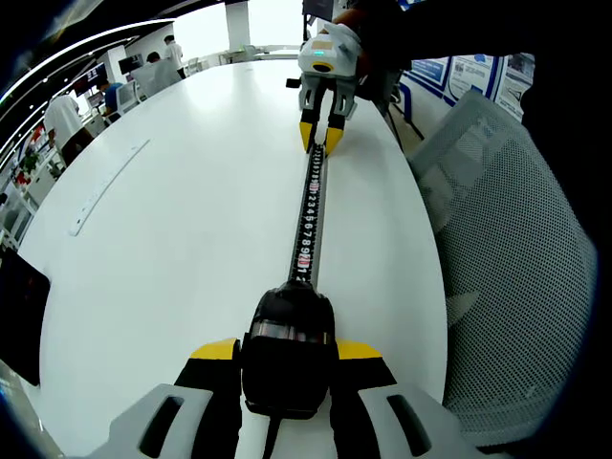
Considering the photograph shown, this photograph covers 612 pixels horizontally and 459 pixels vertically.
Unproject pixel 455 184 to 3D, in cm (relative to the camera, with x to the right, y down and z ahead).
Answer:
(24.0, -8.7, 22.6)

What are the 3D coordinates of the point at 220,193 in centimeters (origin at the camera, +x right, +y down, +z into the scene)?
(-10.0, -6.5, 25.2)

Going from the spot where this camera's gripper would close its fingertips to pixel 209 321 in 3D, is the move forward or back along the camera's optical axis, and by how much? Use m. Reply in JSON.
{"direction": "forward", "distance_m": 0.051}

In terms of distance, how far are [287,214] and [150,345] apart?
211 millimetres

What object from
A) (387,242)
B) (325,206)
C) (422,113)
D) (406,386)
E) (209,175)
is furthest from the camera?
(422,113)

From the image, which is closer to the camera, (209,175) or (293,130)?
(209,175)

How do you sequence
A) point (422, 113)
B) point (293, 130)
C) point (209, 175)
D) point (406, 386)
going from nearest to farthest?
point (406, 386)
point (209, 175)
point (293, 130)
point (422, 113)

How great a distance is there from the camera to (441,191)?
10.00 inches

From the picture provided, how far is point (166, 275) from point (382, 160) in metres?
0.355

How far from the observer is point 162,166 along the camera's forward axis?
0.295 meters

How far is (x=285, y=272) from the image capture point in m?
0.195

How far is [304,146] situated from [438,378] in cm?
35.4

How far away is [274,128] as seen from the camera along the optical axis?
35.2 cm

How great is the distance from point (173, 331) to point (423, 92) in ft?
9.357

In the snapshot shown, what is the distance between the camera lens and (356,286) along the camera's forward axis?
18.8 centimetres

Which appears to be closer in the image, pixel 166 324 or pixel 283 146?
pixel 166 324

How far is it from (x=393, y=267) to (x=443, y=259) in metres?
0.103

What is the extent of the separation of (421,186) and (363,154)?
11.6 centimetres

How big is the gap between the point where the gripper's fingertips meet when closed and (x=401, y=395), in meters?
0.075

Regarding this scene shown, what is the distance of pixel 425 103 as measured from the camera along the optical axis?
159.8 cm

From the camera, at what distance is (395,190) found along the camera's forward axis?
26.2cm

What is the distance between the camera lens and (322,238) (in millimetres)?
217

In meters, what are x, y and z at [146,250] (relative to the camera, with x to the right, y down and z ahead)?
(-0.185, 0.010, 0.204)

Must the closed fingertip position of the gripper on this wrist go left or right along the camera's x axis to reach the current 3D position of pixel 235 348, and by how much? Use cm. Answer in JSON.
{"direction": "left", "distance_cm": 3.4}

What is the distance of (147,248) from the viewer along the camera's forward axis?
0.205 metres

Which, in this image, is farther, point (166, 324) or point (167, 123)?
point (167, 123)

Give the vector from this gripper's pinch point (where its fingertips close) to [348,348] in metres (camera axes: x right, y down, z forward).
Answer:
(0.022, -0.007, -0.028)
